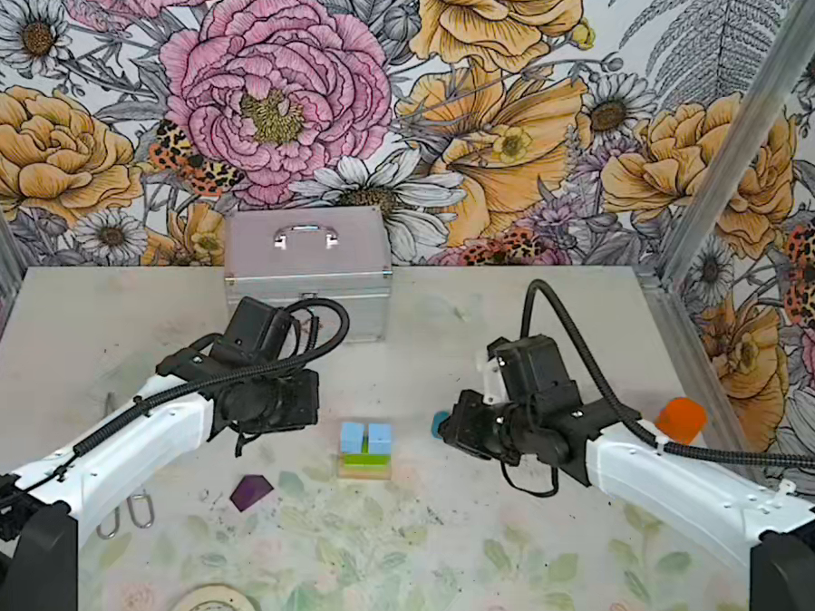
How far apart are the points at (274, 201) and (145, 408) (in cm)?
64.7
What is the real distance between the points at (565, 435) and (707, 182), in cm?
71.4
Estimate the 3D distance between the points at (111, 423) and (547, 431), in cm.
40.9
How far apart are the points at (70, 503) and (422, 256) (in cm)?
90.7
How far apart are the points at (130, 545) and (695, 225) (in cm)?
104.9
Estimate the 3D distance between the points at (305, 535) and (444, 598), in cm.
19.5
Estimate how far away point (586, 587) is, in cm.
88.0
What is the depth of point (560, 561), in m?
0.91
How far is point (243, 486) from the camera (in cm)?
94.7
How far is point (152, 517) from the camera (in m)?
0.93
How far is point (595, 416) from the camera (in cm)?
65.3
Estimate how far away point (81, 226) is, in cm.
118.6
